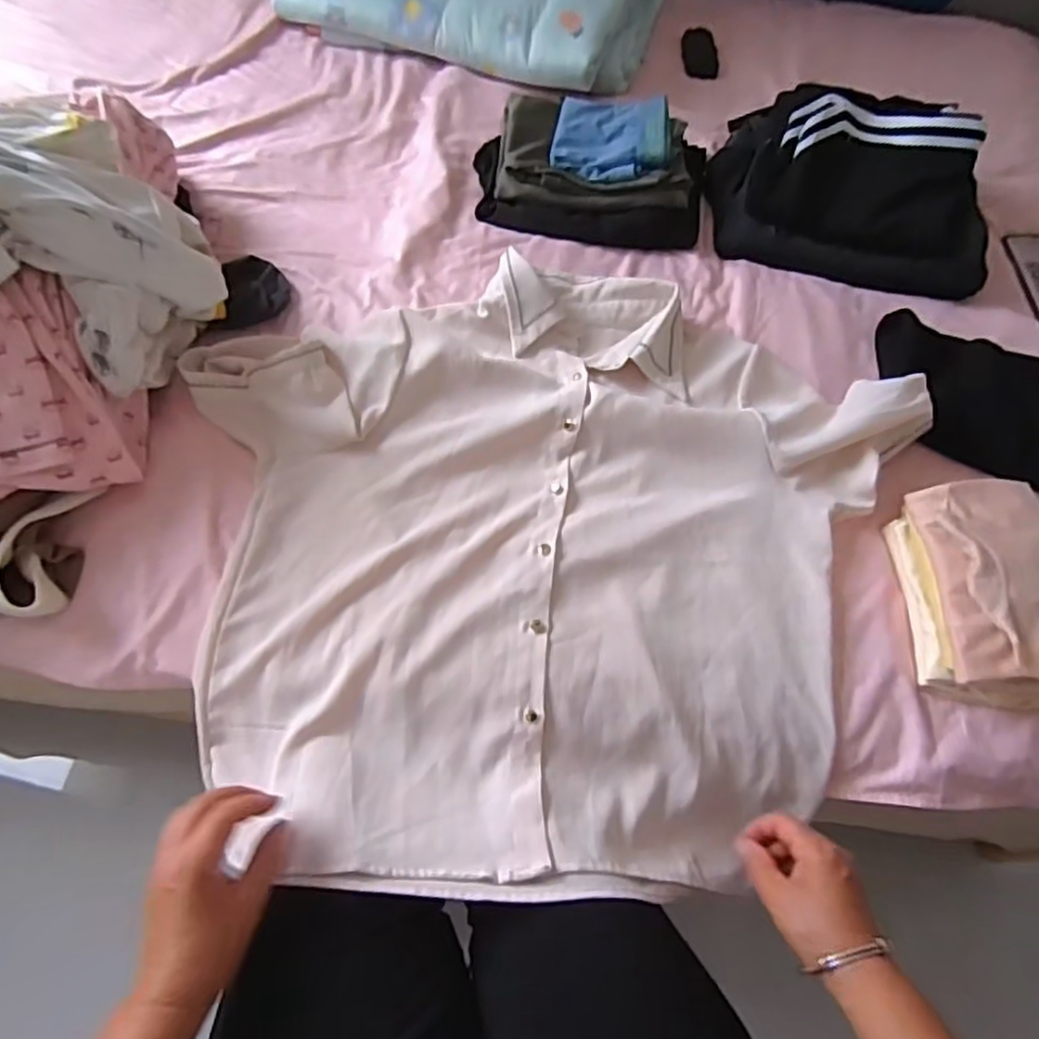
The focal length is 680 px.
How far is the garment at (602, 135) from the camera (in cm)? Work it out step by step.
Edge pixels: (551, 141), (670, 141)
Actual size ≈ 14.9 cm
Size in the image = 670 − 551 = 119 px
Distance from the camera = focal length × actual size ÷ size in the image = 680 × 14.9 ÷ 119 = 85.1 cm
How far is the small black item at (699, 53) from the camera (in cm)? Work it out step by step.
Edge pixels: (699, 26), (699, 79)
Actual size ≈ 8.6 cm
Size in the image = 79 − 26 = 53 px
Distance from the camera = focal length × actual size ÷ size in the image = 680 × 8.6 ÷ 53 = 110.3 cm
